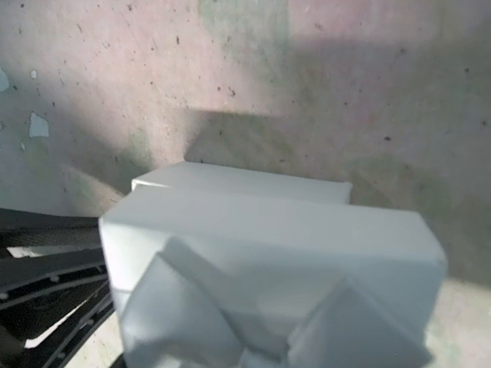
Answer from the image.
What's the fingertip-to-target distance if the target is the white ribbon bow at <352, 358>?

0.041 m

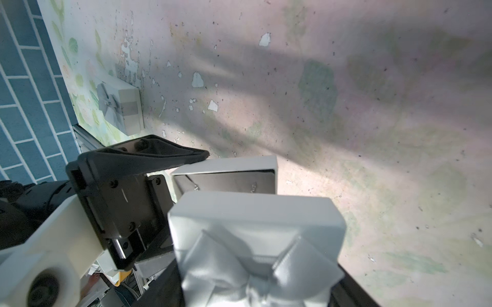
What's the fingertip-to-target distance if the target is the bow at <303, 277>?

0.037 m

